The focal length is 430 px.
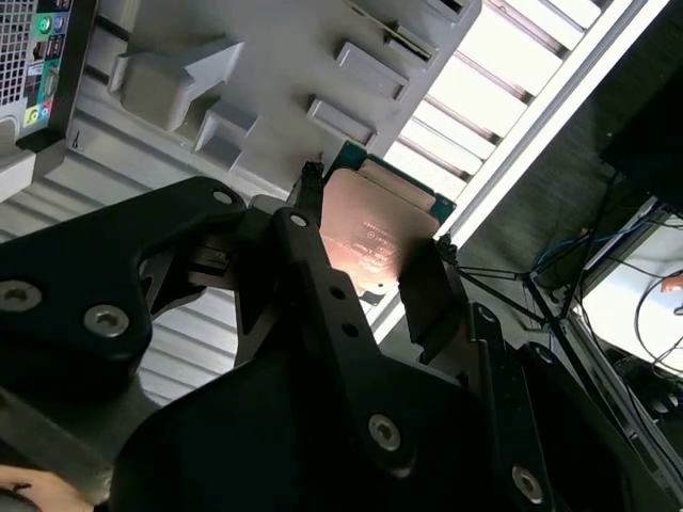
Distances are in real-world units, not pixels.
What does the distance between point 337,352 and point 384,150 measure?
31.1 centimetres

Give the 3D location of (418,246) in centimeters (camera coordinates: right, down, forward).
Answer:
(2.8, -0.3, 15.1)

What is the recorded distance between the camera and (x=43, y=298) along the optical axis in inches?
2.40

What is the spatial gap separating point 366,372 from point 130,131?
371mm

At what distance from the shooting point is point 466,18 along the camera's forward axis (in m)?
0.306

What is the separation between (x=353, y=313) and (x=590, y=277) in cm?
142.4

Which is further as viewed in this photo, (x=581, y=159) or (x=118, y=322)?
(x=581, y=159)

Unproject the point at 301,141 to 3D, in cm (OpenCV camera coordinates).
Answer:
(-3.2, -9.6, 36.0)

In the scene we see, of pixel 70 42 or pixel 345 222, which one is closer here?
pixel 345 222

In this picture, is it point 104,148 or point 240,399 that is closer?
point 240,399

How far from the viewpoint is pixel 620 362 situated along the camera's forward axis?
5.148ft

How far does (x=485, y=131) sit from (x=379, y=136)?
3.57 inches

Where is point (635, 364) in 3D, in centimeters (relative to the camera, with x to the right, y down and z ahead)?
(111.1, 41.4, 157.1)

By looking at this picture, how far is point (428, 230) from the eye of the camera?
0.483ft

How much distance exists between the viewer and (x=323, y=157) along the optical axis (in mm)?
366

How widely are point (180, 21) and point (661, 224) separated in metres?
1.225

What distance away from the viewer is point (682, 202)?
0.934 m

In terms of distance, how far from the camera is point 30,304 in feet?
0.194

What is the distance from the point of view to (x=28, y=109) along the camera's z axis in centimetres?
30.9

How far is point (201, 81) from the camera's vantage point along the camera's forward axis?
0.265m

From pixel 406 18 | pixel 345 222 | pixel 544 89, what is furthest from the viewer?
pixel 544 89

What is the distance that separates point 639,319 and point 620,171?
539 mm

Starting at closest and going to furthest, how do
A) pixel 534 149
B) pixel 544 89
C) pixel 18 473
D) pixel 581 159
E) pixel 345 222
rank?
pixel 18 473 < pixel 345 222 < pixel 544 89 < pixel 534 149 < pixel 581 159
